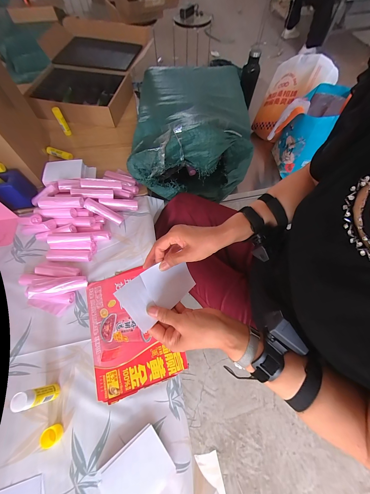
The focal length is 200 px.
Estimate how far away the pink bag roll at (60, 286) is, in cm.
51.3
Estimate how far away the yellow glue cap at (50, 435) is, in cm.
40.0
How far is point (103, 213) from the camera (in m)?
0.61
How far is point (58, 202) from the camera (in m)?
0.56
